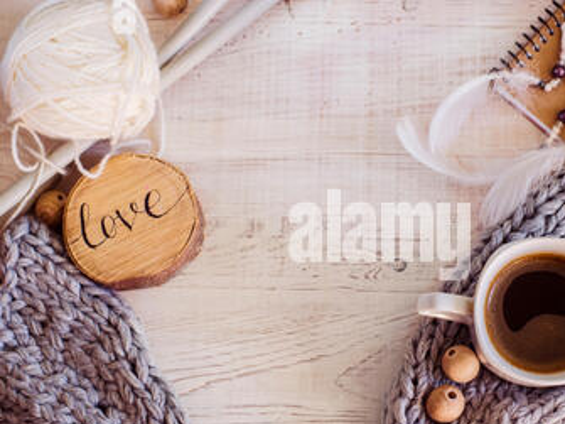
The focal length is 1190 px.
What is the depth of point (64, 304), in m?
0.698
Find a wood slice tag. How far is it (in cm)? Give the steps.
Position in the image: (132, 223)
Edge pixels: (66, 249), (196, 198)
Apparent span = sqrt((196 - 66)**2 + (249 - 198)**2) = 140 px
Actual span ~ 8.3 cm
Depth = focal length * actual span / apparent span = 1190 * 8.3 / 140 = 70.5 cm
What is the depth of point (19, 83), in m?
0.677
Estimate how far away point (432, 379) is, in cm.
69.5
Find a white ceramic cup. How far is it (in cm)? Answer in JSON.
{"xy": [479, 299], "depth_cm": 65.8}
